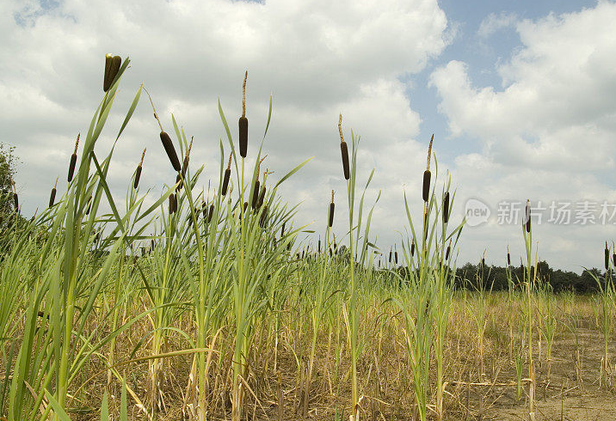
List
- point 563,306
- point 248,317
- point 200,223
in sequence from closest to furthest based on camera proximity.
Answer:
point 248,317
point 200,223
point 563,306

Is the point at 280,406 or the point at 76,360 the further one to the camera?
the point at 280,406

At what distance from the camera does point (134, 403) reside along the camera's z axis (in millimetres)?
2204

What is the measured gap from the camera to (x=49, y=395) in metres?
0.87

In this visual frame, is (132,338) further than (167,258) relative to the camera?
Yes

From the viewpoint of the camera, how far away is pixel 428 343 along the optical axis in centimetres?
175

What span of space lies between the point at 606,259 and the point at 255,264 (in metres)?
4.09

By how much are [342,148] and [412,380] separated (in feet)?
6.11

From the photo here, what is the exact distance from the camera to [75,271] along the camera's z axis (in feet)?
3.28

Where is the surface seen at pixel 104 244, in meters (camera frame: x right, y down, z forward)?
(-0.69, 0.12, 1.36)

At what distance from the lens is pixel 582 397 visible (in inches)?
123

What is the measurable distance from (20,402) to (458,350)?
12.4 ft

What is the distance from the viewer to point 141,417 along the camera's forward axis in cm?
208

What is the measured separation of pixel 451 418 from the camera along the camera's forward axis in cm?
243

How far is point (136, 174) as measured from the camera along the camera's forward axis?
2.11 metres

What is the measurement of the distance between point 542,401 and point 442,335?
1731mm

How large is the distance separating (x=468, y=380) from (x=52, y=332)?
2.83 m

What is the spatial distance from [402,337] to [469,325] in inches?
79.5

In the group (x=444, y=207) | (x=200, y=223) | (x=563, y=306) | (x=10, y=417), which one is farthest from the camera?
(x=563, y=306)

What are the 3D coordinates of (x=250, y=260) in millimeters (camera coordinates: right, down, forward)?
(-286, 253, 2007)

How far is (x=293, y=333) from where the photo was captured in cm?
329

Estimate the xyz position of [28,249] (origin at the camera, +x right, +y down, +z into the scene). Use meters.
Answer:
(-1.65, 0.23, 2.38)
